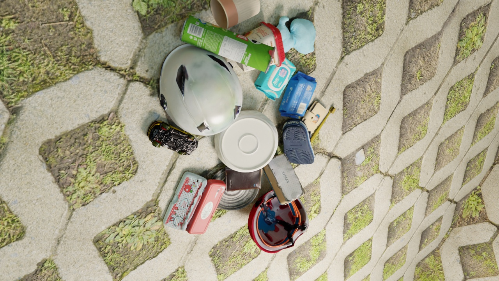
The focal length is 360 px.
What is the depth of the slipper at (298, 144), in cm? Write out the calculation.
Edge pixels: (291, 118), (301, 164)
Real size parallel to the image plane ~ 16.5 cm
Size in pixels = sqrt((301 - 291)**2 + (164 - 118)**2) = 47 px
Distance from the camera = focal length * real size / size in pixels = 360 * 16.5 / 47 = 126.4 cm
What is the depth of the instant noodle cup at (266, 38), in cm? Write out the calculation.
Edge pixels: (277, 28), (244, 71)
Real size parallel to the image plane ~ 15.4 cm
Size in pixels = sqrt((277 - 244)**2 + (71 - 28)**2) = 54 px
Distance from the camera = focal length * real size / size in pixels = 360 * 15.4 / 54 = 102.7 cm
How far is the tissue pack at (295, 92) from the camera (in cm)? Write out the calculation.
Edge pixels: (305, 74), (288, 117)
Real size parallel to the image plane ~ 15.4 cm
Size in pixels = sqrt((305 - 288)**2 + (117 - 74)**2) = 46 px
Distance from the camera = focal length * real size / size in pixels = 360 * 15.4 / 46 = 120.5 cm
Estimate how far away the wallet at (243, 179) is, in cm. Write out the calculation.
Edge pixels: (225, 179), (261, 179)
Real size parallel to the image plane ~ 11.9 cm
Size in pixels = 261 - 225 = 36 px
Distance from the camera = focal length * real size / size in pixels = 360 * 11.9 / 36 = 119.0 cm
